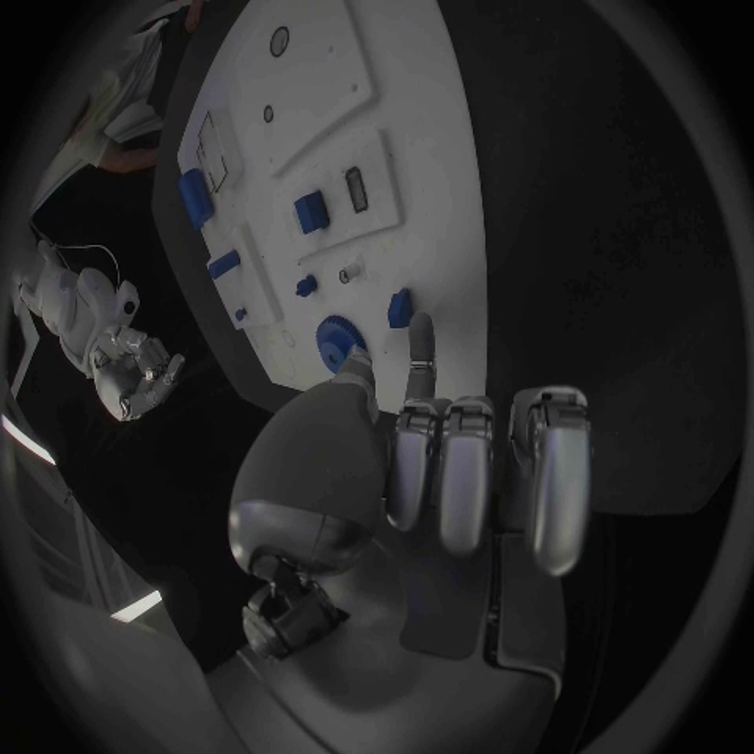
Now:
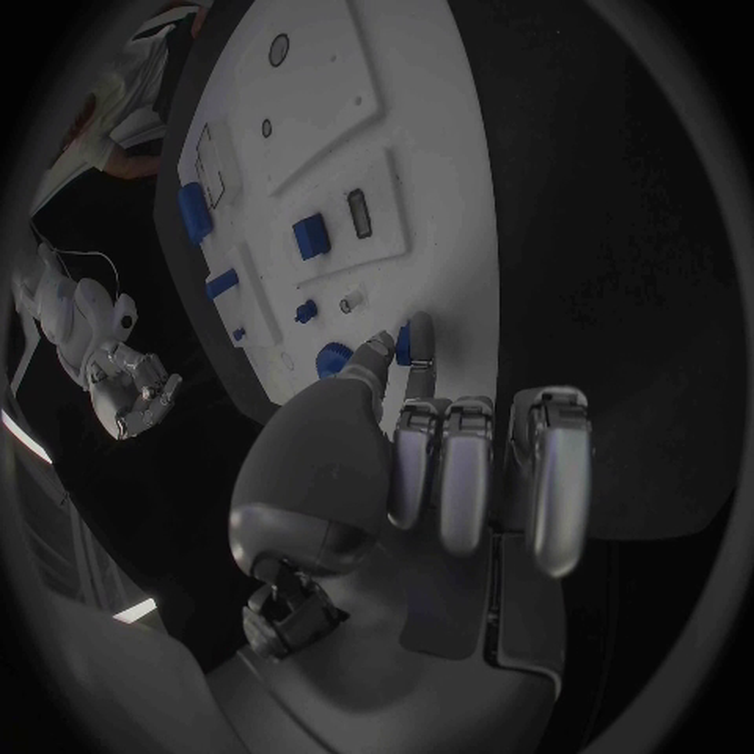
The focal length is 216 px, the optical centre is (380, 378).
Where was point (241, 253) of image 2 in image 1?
[242, 234]
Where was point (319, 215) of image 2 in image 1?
[319, 192]
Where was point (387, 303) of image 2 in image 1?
[383, 274]
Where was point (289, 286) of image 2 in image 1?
[290, 262]
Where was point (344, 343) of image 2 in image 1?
[343, 315]
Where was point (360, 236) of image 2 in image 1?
[357, 210]
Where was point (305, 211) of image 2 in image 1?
[305, 189]
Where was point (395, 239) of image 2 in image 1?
[389, 212]
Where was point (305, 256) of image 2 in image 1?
[306, 231]
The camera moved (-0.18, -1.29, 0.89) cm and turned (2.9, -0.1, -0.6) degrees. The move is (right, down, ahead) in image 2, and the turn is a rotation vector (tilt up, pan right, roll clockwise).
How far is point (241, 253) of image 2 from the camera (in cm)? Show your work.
In image 1: (242, 234)
Lens distortion: too large to triangulate
Estimated depth ~ 18.7 cm
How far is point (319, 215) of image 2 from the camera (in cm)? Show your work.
In image 1: (319, 192)
Lens distortion: too large to triangulate
Estimated depth ~ 12.5 cm
